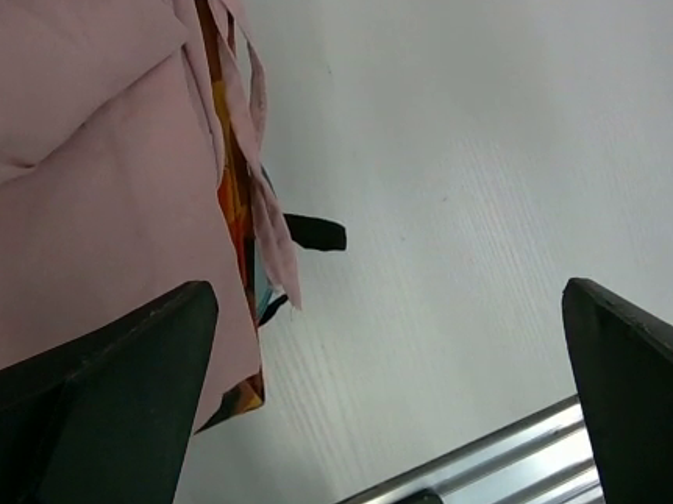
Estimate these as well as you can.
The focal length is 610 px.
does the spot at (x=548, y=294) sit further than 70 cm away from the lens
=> no
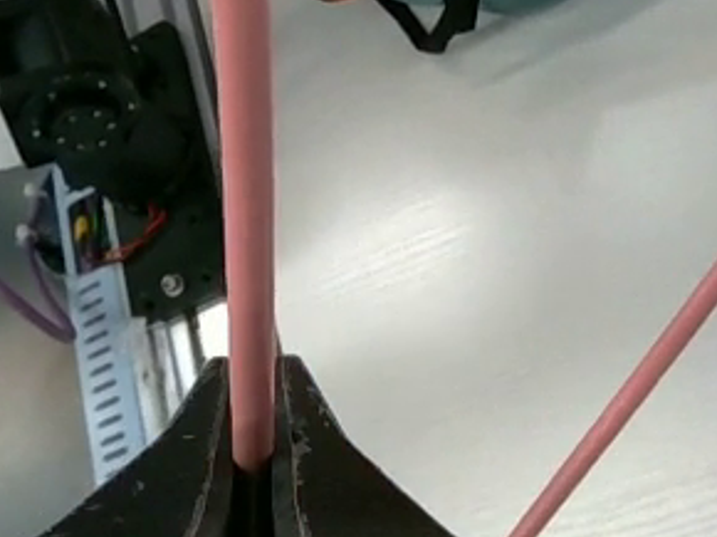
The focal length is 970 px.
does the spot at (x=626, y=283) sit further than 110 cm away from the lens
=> no
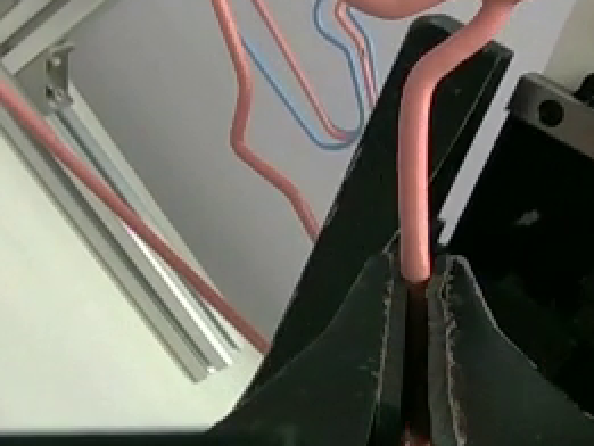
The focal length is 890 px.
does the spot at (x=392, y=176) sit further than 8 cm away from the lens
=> yes
